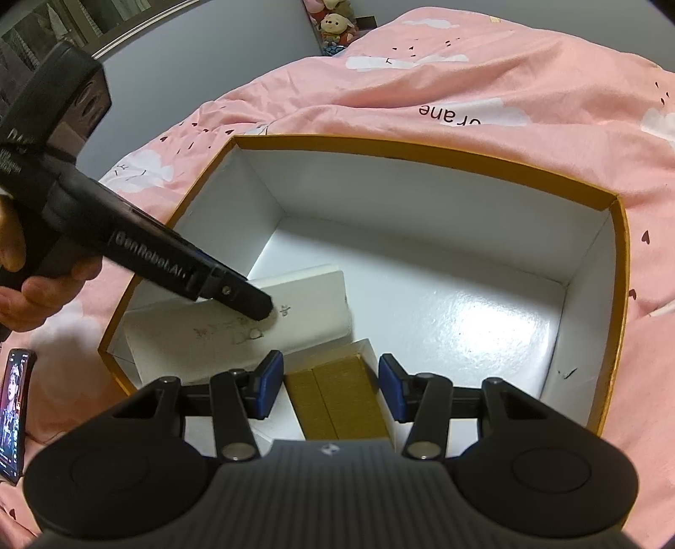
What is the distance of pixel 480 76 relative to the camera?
0.323m

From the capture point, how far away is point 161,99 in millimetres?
1058

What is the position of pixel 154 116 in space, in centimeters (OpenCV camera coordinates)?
(-76.4, -72.5, 107.0)

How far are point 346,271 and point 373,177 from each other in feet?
0.309

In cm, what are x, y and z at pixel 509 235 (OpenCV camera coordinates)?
(12.7, -3.5, 19.9)

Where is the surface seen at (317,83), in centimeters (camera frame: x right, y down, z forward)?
(-2.3, -31.5, 42.6)

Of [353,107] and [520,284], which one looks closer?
[520,284]

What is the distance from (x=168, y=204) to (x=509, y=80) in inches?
18.44

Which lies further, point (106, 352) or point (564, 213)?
point (106, 352)

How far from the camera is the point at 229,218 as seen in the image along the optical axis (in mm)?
280

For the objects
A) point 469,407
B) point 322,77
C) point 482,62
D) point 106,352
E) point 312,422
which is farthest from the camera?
point 322,77

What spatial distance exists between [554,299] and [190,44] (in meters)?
1.594

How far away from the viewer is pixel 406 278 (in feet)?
0.862

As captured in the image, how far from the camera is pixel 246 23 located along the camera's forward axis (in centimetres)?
117.2

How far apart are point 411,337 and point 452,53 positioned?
501 mm

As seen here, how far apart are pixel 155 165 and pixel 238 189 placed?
0.940ft

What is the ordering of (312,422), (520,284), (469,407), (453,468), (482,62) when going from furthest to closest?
(482,62) → (520,284) → (312,422) → (469,407) → (453,468)

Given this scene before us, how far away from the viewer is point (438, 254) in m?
0.260

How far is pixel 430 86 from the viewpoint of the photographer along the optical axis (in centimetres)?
35.6

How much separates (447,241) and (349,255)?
0.091 m

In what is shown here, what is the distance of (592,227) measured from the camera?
14.2cm

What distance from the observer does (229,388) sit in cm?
8.6

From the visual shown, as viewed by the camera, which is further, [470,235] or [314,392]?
[470,235]
